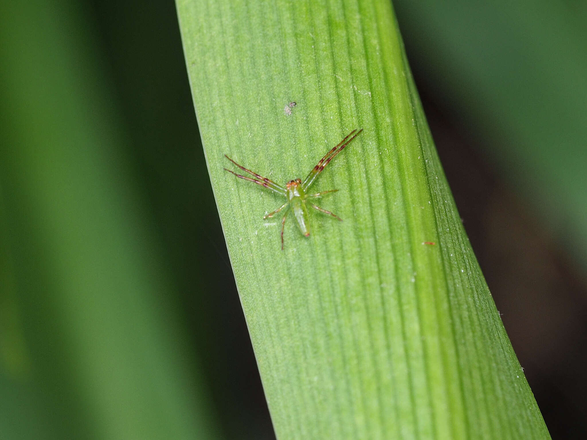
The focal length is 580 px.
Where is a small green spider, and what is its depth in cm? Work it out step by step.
Location: (298, 188)
Opposite edges: (263, 217), (361, 131)
Size in pixels = √((361 − 263)² + (217 − 131)²) = 130 px
Actual size ≈ 1.1 cm
Depth = focal length × actual size ÷ size in pixels = 580 × 1.1 ÷ 130 = 4.9 cm
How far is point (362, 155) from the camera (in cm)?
5.0
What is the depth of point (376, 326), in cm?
4.3
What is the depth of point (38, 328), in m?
0.064
